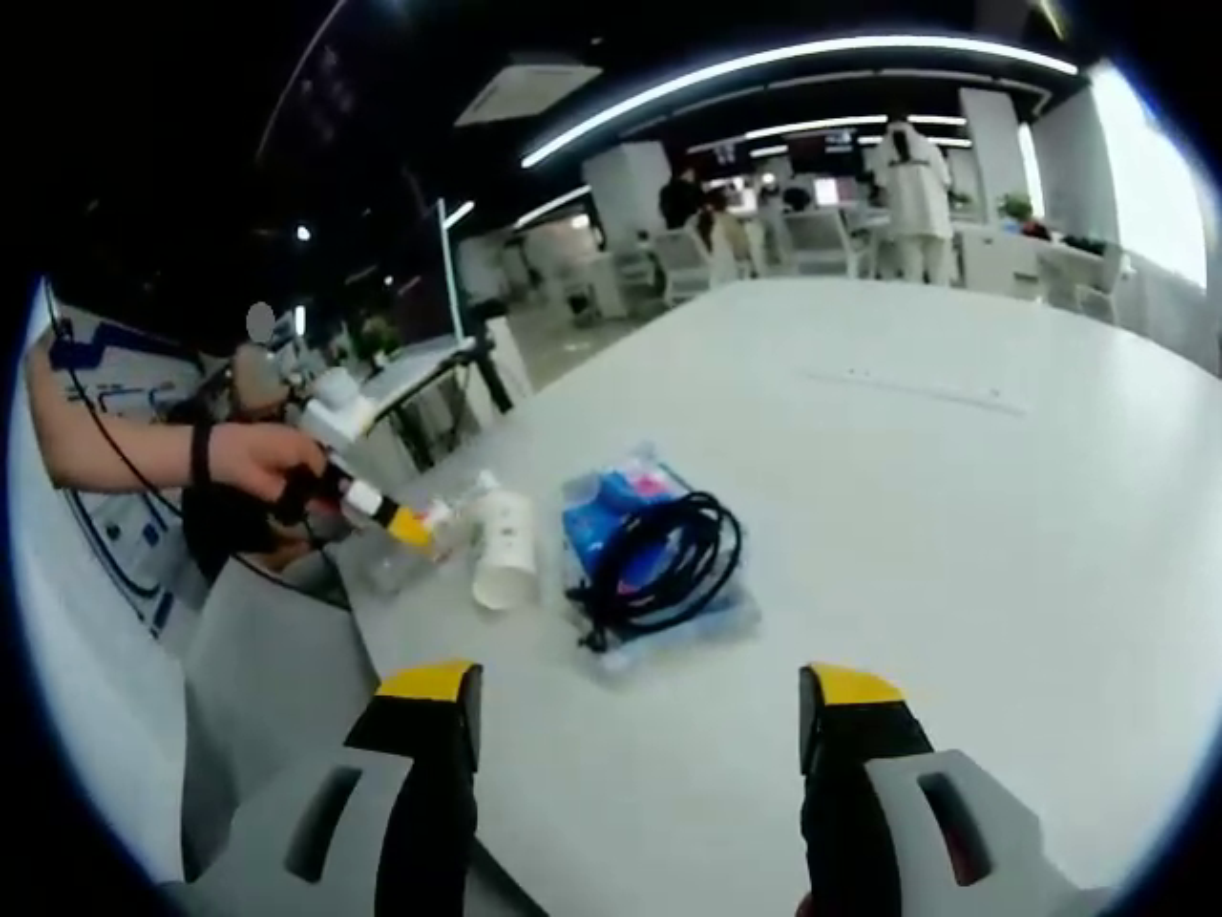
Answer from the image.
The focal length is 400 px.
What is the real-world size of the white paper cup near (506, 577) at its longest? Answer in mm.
~98 millimeters.
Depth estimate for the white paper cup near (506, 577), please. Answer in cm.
~29.0 centimeters.
